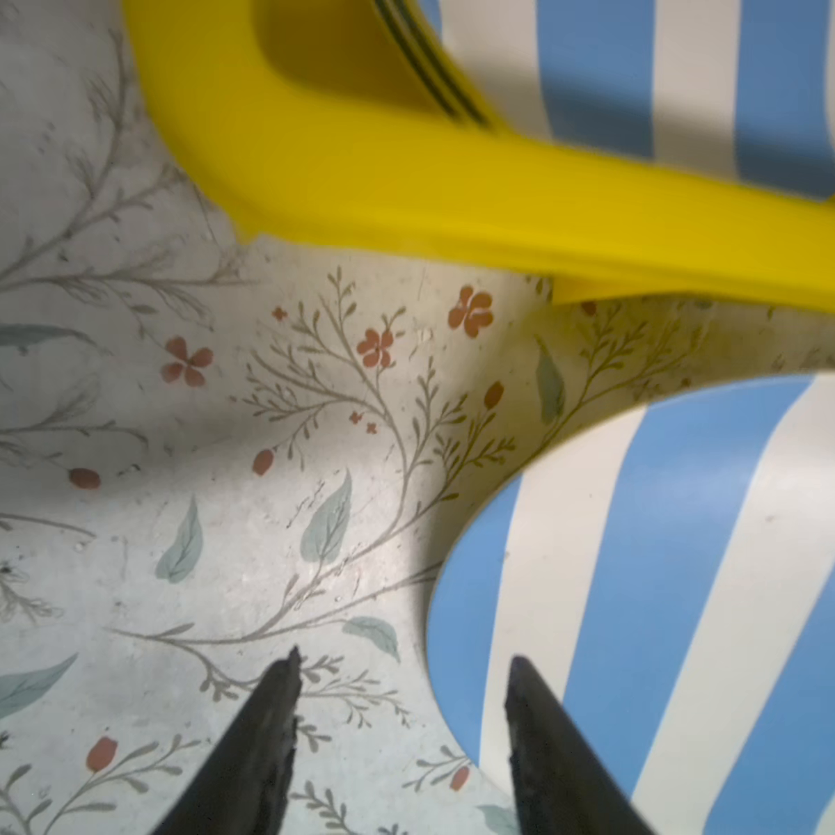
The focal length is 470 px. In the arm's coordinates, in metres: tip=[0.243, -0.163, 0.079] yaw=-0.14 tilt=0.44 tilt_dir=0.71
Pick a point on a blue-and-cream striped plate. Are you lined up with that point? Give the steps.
Blue-and-cream striped plate: pixel (761, 572)
Spot straight below the gripper: (333, 547)
Error right in the picture ≈ 0.122 m
Error up in the picture ≈ -0.001 m
Picture right, in the arm's axes = (cos(yaw), sin(yaw)) = (cos(-0.14), sin(-0.14)) = (0.990, -0.140)
Picture up, in the arm's axes = (-sin(yaw), cos(yaw)) = (0.140, 0.990)
Move = error right * picture right + error up * picture up = 0.122 * (0.990, -0.140) + (-0.001) * (0.140, 0.990) = (0.121, -0.018) m
Goal = tip + move = (0.243, -0.163) + (0.121, -0.018) = (0.364, -0.181) m
Distance to move = sqrt(0.121^2 + (-0.018)^2) = 0.122 m
Lined up (within 0.02 m)? 0.122 >= 0.02, so no
